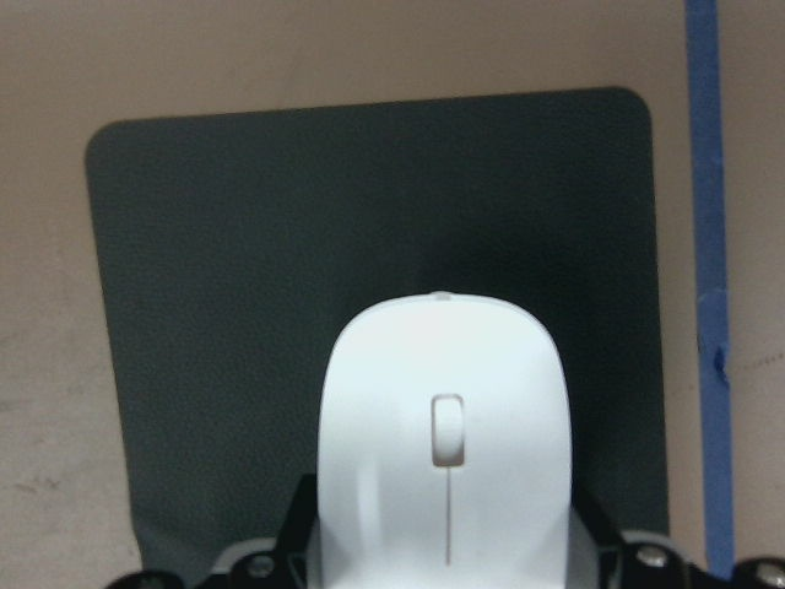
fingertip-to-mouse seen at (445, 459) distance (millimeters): 31
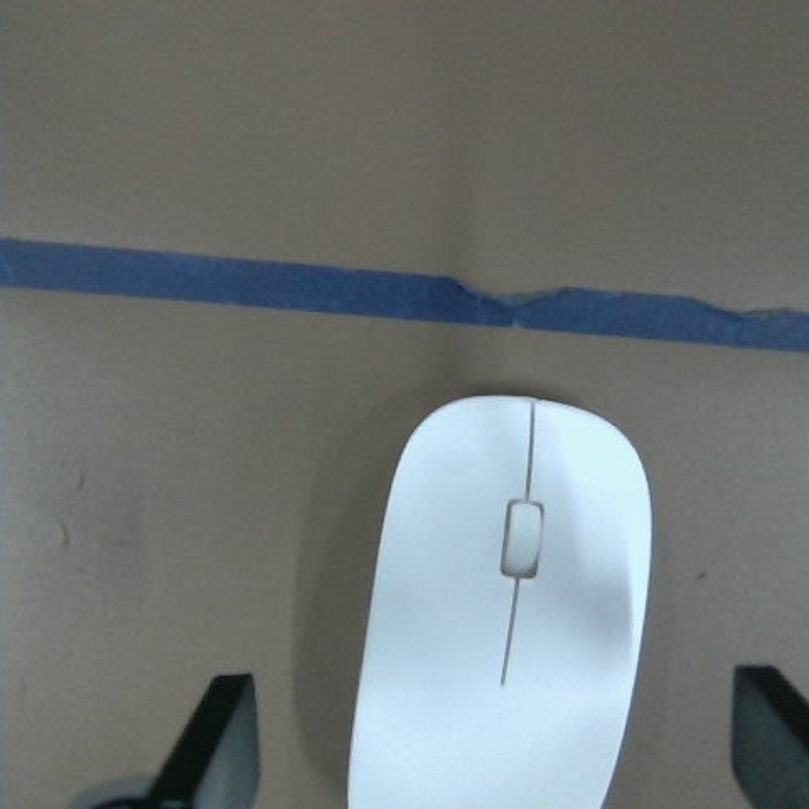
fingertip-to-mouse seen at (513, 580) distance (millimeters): 22
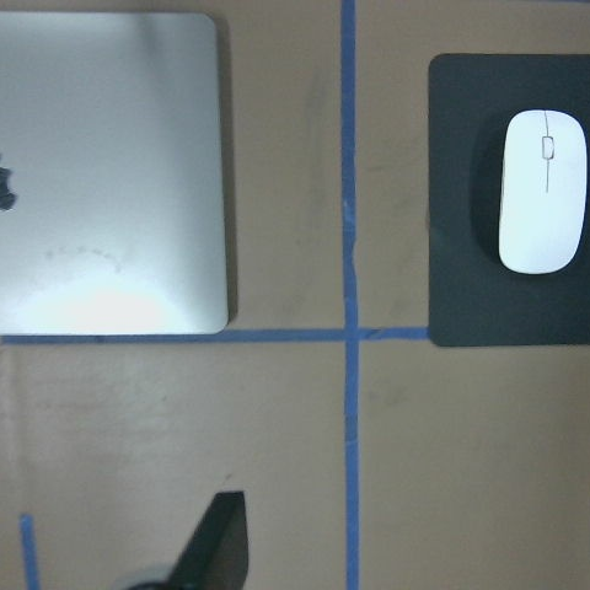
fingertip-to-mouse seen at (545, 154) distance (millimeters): 291
